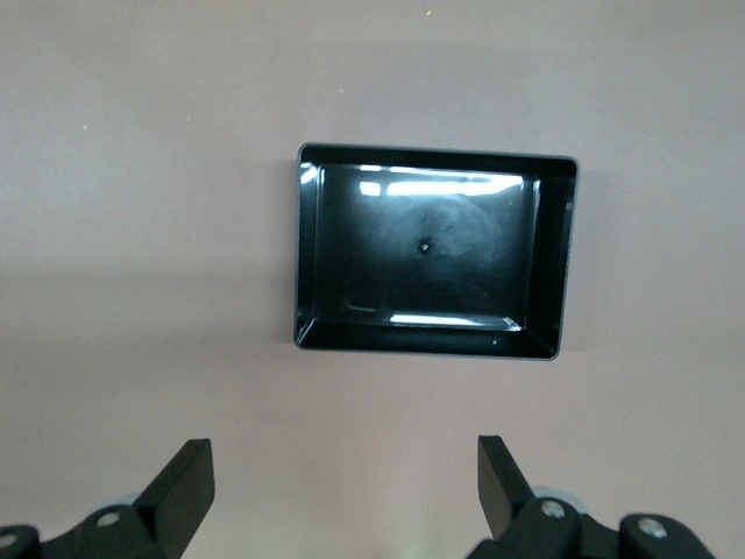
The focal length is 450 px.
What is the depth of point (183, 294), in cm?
63.2
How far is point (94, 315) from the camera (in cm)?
63.5
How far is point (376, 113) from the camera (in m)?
0.597
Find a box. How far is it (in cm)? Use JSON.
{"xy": [433, 250], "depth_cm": 62.2}
